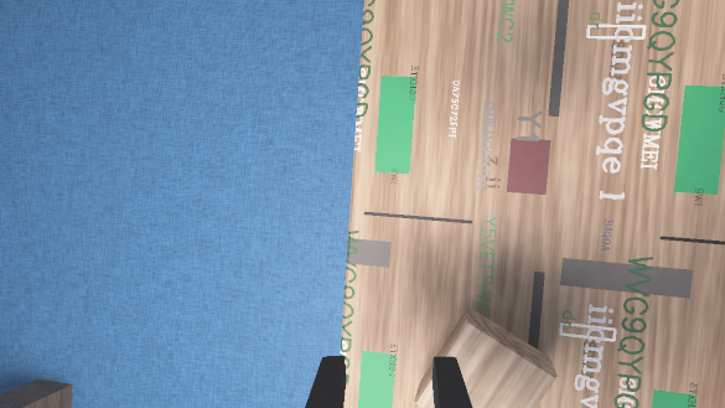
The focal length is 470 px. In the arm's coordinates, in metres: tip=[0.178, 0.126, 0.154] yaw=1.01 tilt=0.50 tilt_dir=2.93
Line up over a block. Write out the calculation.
Block: pixel (493, 373)
Where the gripper would land: (430, 288)
Gap right in the image ≈ 0.034 m
Gap up in the image ≈ -0.034 m
Image right, in the arm's axes = (cos(yaw), sin(yaw)) = (cos(1.01), sin(1.01)) = (0.532, 0.847)
Image up, in the arm's axes = (-sin(yaw), cos(yaw)) = (-0.847, 0.532)
Move = gap right × image right + gap up × image up = 0.034 × (0.532, 0.847) + (-0.034) × (-0.847, 0.532) = (0.047, 0.011) m
Goal = tip + move = (0.178, 0.126) + (0.047, 0.011) = (0.225, 0.137) m
Distance to move = √(0.047² + 0.011²) = 0.048 m
Already lined up (within 0.02 m)? 0.048 ≥ 0.02, so no
